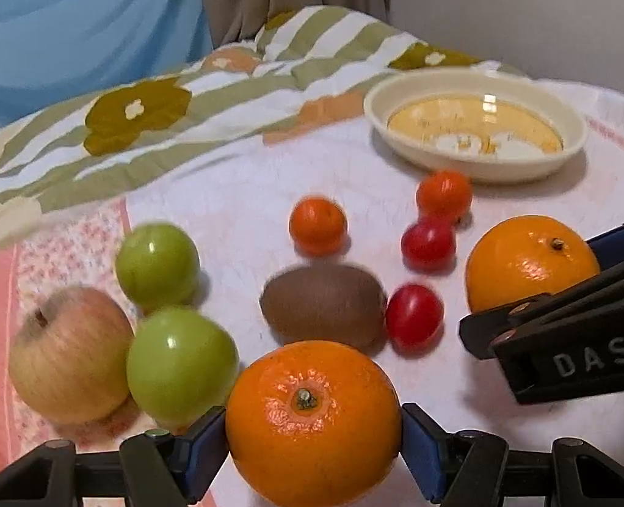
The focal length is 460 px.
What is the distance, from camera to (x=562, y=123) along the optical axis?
37.2cm

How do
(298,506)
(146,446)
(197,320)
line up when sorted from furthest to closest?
(197,320) → (298,506) → (146,446)

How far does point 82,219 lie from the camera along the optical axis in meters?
0.37

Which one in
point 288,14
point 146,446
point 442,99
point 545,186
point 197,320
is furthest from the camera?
point 288,14

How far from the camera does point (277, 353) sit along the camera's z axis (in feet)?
0.46

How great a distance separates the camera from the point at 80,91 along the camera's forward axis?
4.327 feet

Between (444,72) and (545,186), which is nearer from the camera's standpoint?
(545,186)

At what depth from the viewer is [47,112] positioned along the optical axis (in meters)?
0.99

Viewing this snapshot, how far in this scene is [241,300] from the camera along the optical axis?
274 mm

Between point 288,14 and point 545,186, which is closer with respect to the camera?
point 545,186

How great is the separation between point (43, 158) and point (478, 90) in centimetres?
89.9

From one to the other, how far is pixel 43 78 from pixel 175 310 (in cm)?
144.3

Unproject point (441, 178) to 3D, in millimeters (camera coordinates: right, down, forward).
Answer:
(85, -51, 292)

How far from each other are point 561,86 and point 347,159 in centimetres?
31.5

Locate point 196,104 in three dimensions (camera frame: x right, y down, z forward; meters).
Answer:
(-0.235, -0.309, 0.882)

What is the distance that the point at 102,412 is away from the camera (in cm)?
20.1

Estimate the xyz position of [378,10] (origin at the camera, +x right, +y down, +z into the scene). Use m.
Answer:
(0.232, -0.877, 1.452)

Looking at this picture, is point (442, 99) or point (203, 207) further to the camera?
point (442, 99)

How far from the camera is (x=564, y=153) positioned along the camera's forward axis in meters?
0.30

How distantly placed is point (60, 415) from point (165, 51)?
1.49 meters

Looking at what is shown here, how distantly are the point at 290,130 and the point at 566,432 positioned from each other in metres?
0.75

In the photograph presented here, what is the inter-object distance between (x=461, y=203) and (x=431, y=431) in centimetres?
20.4

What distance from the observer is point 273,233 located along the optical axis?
319 mm
